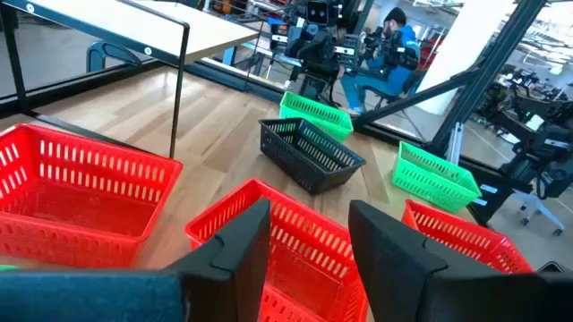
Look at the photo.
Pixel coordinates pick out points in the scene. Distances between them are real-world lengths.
The segment joining the point at [28, 185] and the point at [334, 230] has a length of 30 centimetres.
The segment joining the point at [469, 247] and the point at [349, 37] has a length of 43 centimetres.
The segment joining the point at [392, 175] and the point at [172, 51] has a length of 44 centimetres.
Judging by eye, the point at [28, 185] is 28 centimetres from the camera.
Seen from the camera, the point at [347, 171] lies at a depth of 46 centimetres.
Out of the point at [172, 51] and the point at [349, 37], the one further from the camera is the point at [349, 37].
